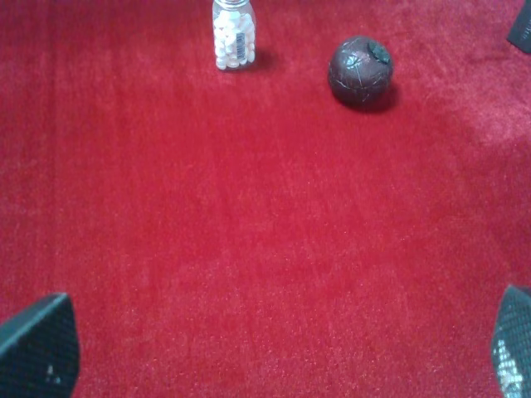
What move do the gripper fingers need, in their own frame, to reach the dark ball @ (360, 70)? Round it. Right by 0.08m / up by 0.01m / forward by 0.35m.
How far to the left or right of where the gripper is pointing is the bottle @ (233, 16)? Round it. Left by 0.03m.
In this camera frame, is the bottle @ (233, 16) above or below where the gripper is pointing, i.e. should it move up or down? Up.
